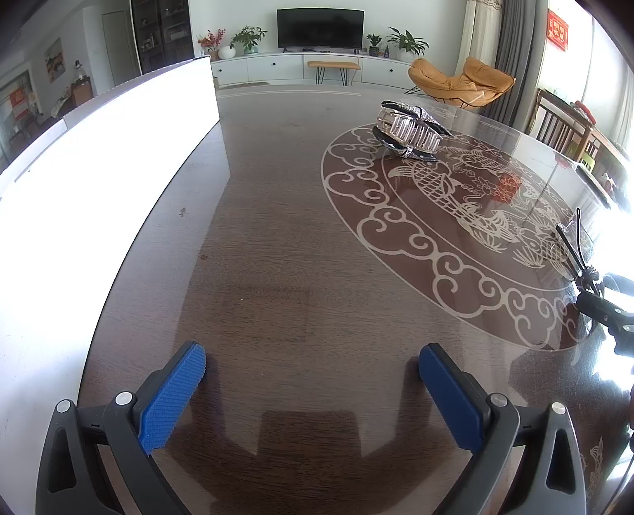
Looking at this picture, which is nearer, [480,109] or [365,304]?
[365,304]

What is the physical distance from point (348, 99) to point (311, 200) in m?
0.30

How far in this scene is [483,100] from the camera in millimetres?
1352

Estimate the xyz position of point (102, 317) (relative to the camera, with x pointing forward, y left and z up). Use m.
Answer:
(0.117, 0.137, -0.036)

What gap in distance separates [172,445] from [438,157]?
0.33 metres

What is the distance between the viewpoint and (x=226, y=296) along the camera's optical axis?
0.13 m

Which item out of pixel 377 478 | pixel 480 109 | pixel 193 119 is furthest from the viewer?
pixel 480 109

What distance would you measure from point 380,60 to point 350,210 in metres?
2.73

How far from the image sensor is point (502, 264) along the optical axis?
15.2cm

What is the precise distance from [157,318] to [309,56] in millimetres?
2791

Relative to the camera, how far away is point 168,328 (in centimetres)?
11.7

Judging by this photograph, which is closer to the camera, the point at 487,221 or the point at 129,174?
the point at 129,174

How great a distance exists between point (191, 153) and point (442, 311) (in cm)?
27.9

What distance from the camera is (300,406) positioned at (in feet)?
0.32

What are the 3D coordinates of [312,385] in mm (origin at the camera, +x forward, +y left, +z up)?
(104, 2, -57)

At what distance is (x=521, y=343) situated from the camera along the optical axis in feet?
0.37

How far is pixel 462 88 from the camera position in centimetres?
127.2

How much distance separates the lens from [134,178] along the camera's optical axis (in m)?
0.15

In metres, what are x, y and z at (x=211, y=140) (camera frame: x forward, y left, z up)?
(0.262, 0.124, 0.141)

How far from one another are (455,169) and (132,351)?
317 millimetres

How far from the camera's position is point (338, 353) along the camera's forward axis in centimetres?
11.4

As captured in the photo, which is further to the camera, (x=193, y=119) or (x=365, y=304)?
(x=193, y=119)

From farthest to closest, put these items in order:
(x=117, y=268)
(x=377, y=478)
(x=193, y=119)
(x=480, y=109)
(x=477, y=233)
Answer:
(x=480, y=109) > (x=193, y=119) > (x=477, y=233) > (x=117, y=268) > (x=377, y=478)
